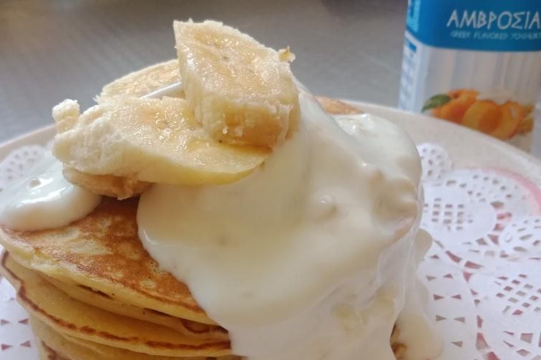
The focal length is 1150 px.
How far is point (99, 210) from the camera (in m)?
0.274
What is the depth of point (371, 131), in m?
0.292
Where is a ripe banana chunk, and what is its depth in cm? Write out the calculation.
Position in the image: (147, 143)
Edge pixels: (57, 128), (262, 161)
Size in the image = sqrt((262 - 57)**2 + (161 - 128)**2) = 208 px
True size ~ 4.6 cm
Depth = focal length * true size / size in the image = 1150 * 4.6 / 208 = 25.4 cm
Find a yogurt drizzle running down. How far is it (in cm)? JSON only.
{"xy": [305, 270], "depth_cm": 25.2}
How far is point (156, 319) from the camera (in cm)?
25.8
